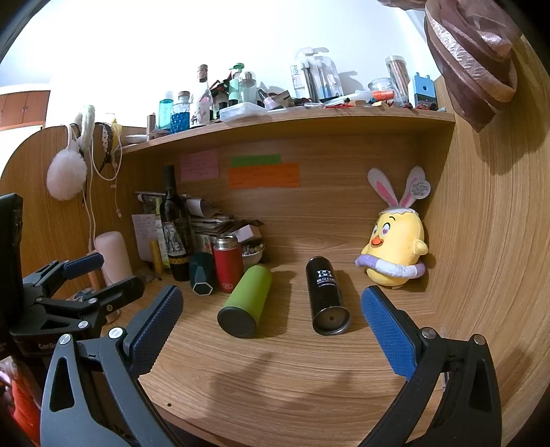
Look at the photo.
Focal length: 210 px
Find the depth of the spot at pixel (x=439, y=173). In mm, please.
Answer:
The spot at pixel (x=439, y=173) sits about 318 mm away.
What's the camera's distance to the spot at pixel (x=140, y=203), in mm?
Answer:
568 mm from the camera.
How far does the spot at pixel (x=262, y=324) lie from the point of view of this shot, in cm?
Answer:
About 35.5 cm.
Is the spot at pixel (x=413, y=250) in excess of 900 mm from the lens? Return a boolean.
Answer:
False
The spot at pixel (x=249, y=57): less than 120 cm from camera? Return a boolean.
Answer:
True
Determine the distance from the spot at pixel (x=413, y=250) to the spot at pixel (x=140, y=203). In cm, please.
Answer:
Roughly 73.5 cm.
